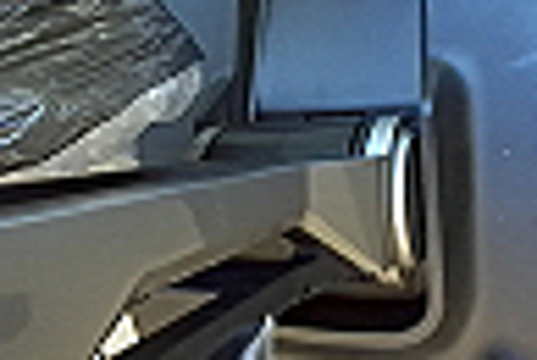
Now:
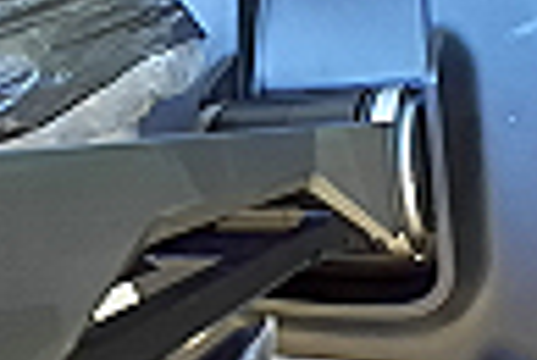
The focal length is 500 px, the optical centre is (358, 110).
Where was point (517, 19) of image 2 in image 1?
[514, 52]
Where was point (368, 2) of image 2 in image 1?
[367, 28]
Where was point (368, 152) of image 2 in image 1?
[361, 187]
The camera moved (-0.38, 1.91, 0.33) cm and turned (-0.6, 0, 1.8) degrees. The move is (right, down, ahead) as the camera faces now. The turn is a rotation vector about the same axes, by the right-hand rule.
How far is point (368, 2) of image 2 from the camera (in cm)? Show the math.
Match in image 1: (367, 28)
Lens distortion: small
With the camera's turn undone = (367, 28) rotated by (0.6, 0, -1.8) degrees = (364, 22)
Parallax in y = 22 − 2 = 20 px
Pixels from centre = 22 − 110 = -88 px
Depth = (focal length × move down − pixels from centre × move ahead) ÷ parallax = (500 × 1.91 − (-88) × 0.33) ÷ 20 = (955 − (-29.04)) ÷ 20 = 984.04 ÷ 20 = 49.2 cm
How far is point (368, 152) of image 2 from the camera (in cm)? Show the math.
Match in image 1: (361, 187)
Lens distortion: small
With the camera's turn undone = (361, 187) rotated by (0.6, 0, -1.8) degrees = (363, 182)
Parallax in y = 182 − 152 = 30 px
Pixels from centre = 182 − 110 = 72 px
Depth = (focal length × move down − pixels from centre × move ahead) ÷ parallax = (500 × 1.91 − 72 × 0.33) ÷ 30 = (955 − 23.76) ÷ 30 = 931.24 ÷ 30 = 31.0 cm
